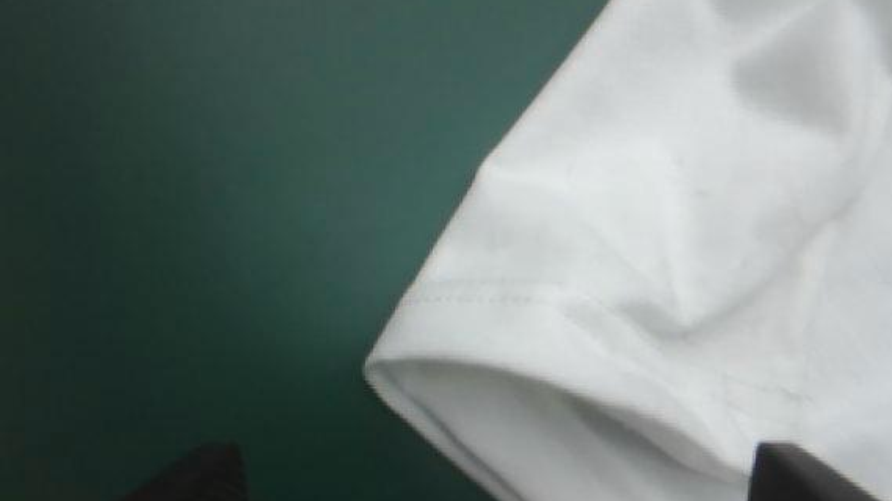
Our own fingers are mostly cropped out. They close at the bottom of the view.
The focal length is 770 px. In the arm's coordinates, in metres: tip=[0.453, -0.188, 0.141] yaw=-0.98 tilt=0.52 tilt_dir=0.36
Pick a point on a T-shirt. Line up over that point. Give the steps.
T-shirt: pixel (726, 245)
Where the gripper would land: (475, 472)
Gap right in the image ≈ 0.059 m
Gap up in the image ≈ 0.049 m
Image right, in the arm's axes = (cos(yaw), sin(yaw)) = (cos(-0.98), sin(-0.98)) = (0.557, -0.830)
Image up, in the arm's axes = (-sin(yaw), cos(yaw)) = (0.830, 0.557)
Move = gap right × image right + gap up × image up = 0.059 × (0.557, -0.830) + 0.049 × (0.830, 0.557) = (0.074, -0.022) m
Goal = tip + move = (0.453, -0.188) + (0.074, -0.022) = (0.527, -0.210) m
Length of the move = √(0.074² + (-0.022)²) = 0.077 m
Already lined up (within 0.02 m)? 0.077 ≥ 0.02, so no
